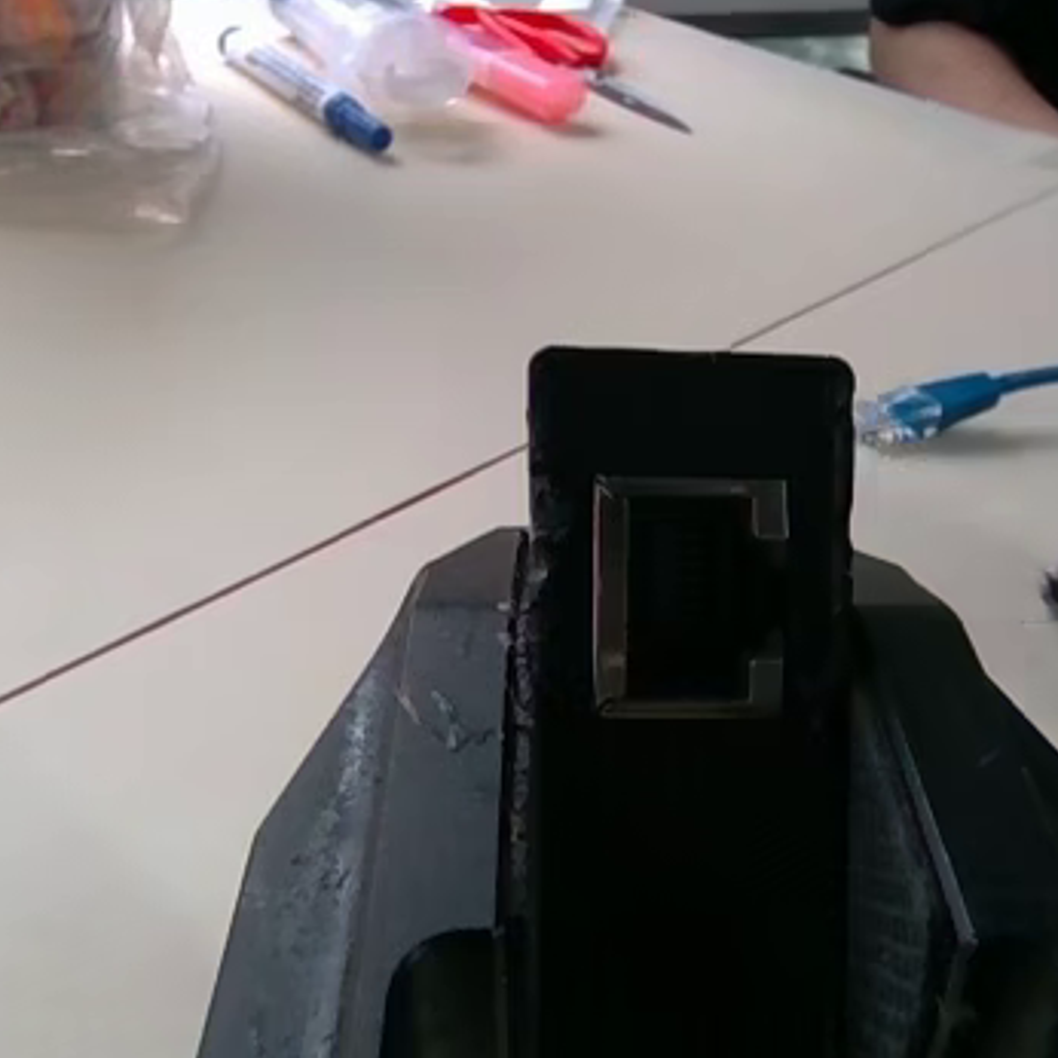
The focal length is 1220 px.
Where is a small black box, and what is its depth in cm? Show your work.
Position in the image: (686, 658)
Endpoints: (530, 778), (845, 784)
Apparent size = √((845 - 530)² + (784 - 778)²) = 315 px
Actual size ≈ 1.9 cm
Distance = focal length · actual size / apparent size = 1220 · 1.9 / 315 = 7.4 cm
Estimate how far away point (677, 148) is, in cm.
47.5
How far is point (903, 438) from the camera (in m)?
0.29
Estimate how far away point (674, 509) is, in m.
0.07
